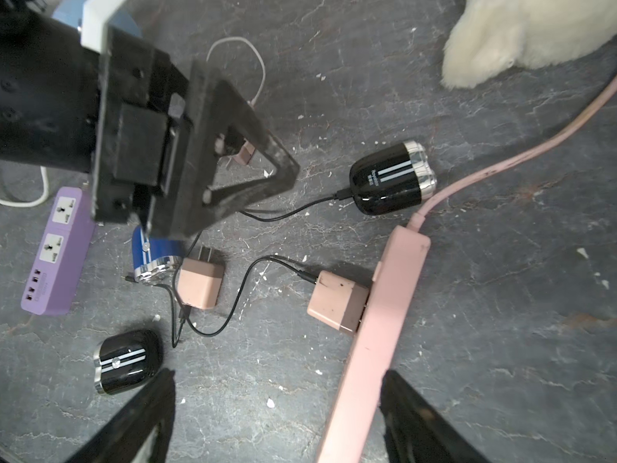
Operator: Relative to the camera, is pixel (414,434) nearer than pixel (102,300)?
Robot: Yes.
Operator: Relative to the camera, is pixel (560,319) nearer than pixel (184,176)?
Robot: No.
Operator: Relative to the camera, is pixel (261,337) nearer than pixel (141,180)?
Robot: No.
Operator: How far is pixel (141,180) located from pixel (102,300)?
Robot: 11.9 in.
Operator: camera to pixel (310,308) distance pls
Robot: 9.4 in.
